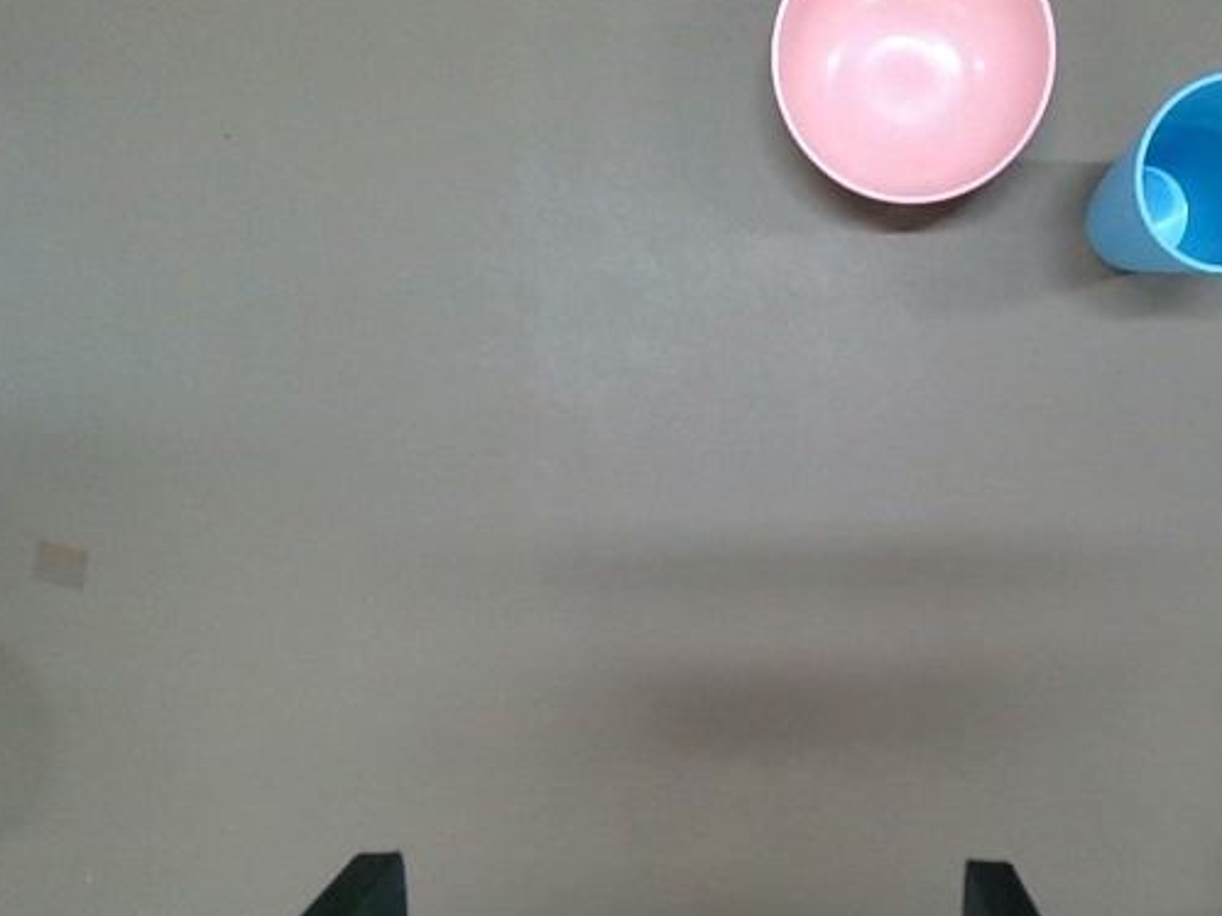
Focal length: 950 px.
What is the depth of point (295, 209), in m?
0.512
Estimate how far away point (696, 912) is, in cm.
57.1
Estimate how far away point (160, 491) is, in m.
0.535
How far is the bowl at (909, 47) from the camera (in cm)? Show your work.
Actual size ≈ 13.4 cm
Edges: (772, 73), (1054, 73)
Size in pixels = 1054 - 772 = 282 px
Depth = focal length · actual size / size in pixels = 950 · 13.4 / 282 = 45.1 cm
